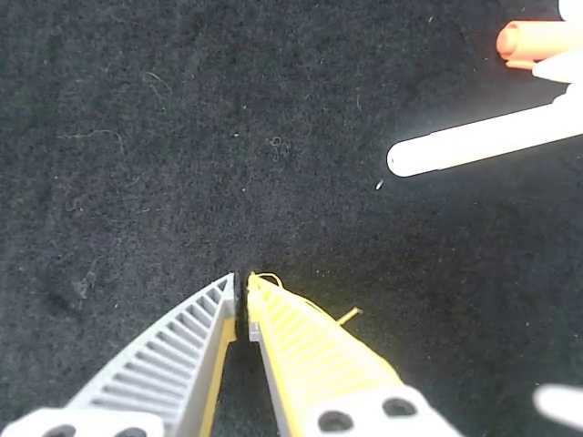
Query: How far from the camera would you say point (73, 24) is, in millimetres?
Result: It's roughly 160 mm from the lens.
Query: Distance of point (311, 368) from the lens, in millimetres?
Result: Close to 92 mm.
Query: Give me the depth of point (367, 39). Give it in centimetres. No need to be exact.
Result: Close to 16 cm.
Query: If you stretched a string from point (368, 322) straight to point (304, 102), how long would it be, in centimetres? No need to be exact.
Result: I get 9 cm.
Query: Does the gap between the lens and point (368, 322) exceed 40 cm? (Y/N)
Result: N
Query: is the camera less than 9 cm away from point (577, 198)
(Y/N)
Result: N
